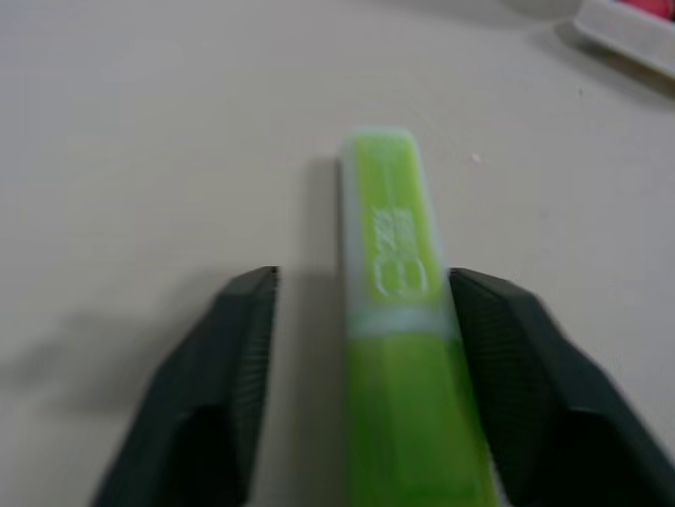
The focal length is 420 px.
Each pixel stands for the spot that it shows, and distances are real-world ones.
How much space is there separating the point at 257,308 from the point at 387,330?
0.027m

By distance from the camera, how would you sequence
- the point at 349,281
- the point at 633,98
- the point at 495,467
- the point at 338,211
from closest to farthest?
the point at 495,467
the point at 349,281
the point at 338,211
the point at 633,98

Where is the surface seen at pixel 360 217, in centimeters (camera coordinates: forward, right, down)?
(10.7, 0.6, -1.0)

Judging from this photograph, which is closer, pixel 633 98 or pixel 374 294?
pixel 374 294

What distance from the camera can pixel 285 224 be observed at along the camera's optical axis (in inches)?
4.97

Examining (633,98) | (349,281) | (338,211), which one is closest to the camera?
(349,281)

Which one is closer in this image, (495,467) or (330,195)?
(495,467)

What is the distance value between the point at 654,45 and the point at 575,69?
0.110 feet

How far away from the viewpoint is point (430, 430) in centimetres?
7.6

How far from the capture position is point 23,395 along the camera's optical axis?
0.299 ft

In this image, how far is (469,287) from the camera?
0.300 feet

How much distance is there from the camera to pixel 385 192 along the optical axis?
11.2 cm

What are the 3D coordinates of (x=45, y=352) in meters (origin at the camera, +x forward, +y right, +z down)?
(0.097, -0.069, 0.023)

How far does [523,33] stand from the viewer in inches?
8.68

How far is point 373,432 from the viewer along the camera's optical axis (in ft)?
0.256

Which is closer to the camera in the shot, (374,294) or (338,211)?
(374,294)

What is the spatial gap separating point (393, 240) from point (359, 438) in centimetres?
4.6

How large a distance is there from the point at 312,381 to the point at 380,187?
5.3 cm

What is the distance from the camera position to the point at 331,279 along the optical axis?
0.382 ft

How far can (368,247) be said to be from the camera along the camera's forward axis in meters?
0.100

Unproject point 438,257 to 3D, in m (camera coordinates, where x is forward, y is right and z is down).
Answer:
(0.099, 0.024, 0.000)

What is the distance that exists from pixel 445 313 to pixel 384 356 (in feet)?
0.058
